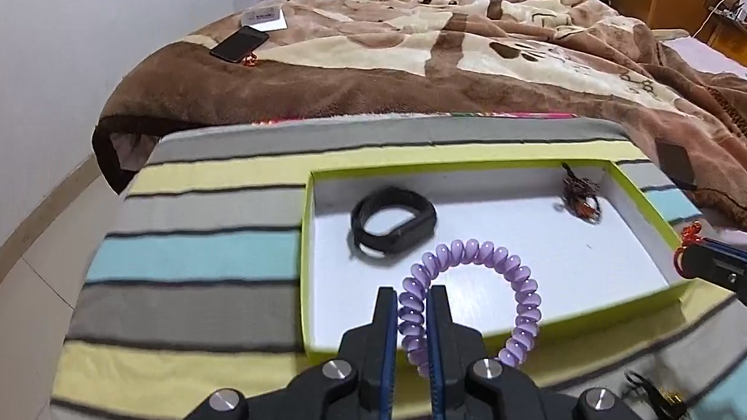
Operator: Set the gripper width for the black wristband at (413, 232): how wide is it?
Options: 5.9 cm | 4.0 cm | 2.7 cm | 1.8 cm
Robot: 5.9 cm
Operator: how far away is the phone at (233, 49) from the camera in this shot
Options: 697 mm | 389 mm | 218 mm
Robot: 697 mm
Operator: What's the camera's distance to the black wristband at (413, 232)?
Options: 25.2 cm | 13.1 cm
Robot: 25.2 cm
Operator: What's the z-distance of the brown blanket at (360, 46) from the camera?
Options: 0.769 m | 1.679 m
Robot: 0.769 m
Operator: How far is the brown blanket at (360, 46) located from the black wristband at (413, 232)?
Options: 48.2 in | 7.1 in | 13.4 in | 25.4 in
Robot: 25.4 in
